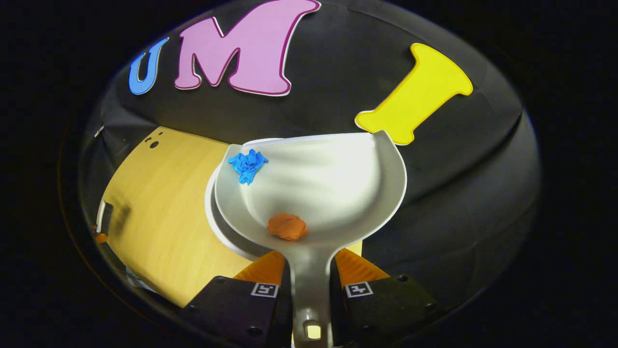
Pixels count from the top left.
Estimate the true distance between the spot at pixel <333, 282> and the spot at pixel <361, 205>. 3.8 inches
Estimate the true distance between the spot at pixel <299, 112> and the spot at pixel <350, 260>. 12.4 inches
Estimate the true distance between the spot at pixel <390, 74> and the spot at pixel <260, 199>. 11.8 inches
I need to know which is nearer the camera, the spot at pixel <260, 199> or the spot at pixel <350, 260>. the spot at pixel <350, 260>
